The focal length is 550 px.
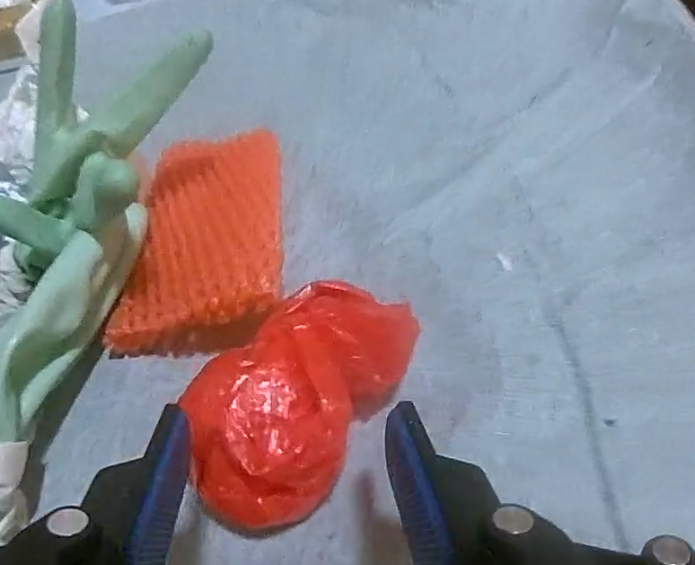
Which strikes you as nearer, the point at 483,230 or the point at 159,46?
the point at 483,230

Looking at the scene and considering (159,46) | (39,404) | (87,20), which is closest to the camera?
(39,404)

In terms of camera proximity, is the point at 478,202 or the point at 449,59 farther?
the point at 449,59

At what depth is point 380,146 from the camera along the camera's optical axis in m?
0.27

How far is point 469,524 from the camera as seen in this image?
3.10 inches

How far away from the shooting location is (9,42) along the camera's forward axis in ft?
1.52

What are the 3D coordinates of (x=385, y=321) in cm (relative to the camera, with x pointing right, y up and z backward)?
(1.1, -1.1, -16.0)

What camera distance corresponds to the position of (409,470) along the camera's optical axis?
0.315ft

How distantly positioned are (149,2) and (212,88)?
27.1 cm

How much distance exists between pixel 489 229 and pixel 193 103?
21.8 cm

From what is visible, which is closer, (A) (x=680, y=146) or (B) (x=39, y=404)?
(B) (x=39, y=404)

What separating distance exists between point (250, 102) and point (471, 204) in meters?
0.17

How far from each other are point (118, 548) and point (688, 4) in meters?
1.32

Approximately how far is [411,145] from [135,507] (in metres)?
0.23

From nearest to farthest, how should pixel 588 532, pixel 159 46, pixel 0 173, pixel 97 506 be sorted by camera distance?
pixel 97 506 < pixel 588 532 < pixel 0 173 < pixel 159 46

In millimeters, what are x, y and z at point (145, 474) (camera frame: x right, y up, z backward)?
(-34, -34, -87)

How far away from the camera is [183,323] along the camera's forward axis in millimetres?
190

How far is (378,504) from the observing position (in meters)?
0.15

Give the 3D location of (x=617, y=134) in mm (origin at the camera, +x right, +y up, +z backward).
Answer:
(143, 76, -258)

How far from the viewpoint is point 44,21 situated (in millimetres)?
185

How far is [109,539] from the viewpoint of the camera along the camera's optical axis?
70 millimetres

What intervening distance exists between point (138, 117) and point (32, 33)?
0.41 metres

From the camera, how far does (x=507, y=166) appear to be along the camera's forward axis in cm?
25.1
